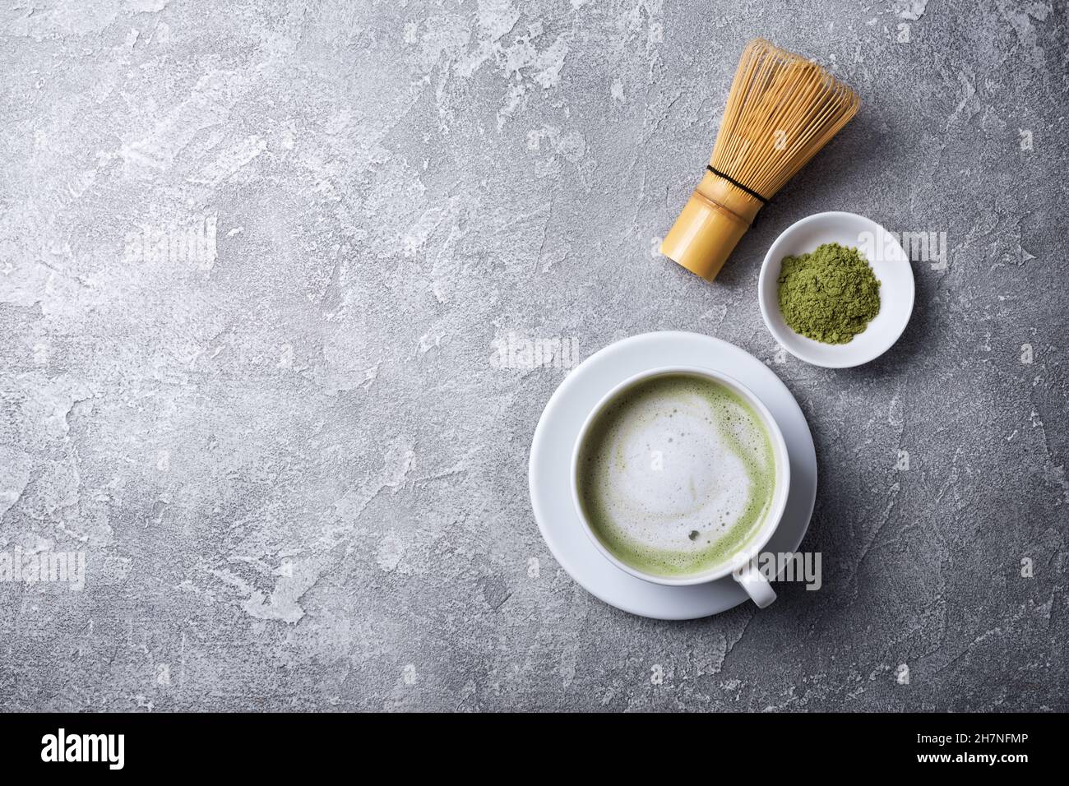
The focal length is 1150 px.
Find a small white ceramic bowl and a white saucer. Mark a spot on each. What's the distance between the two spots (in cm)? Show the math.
Small white ceramic bowl: at (882, 269), depth ≈ 59.6 cm
White saucer: at (566, 434), depth ≈ 57.8 cm
Offset across the image ≈ 18.5 cm
Depth offset = 59.6 - 57.8 = 1.8 cm
Distance = √(offset across the image² + depth offset²) = √(18.5² + 1.8²) = 18.6 cm
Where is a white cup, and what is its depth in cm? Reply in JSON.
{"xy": [770, 518], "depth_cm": 54.7}
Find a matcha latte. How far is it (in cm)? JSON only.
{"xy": [677, 476], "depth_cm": 55.4}
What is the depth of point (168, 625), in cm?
61.6
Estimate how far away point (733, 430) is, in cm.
55.6
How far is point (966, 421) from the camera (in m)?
0.61
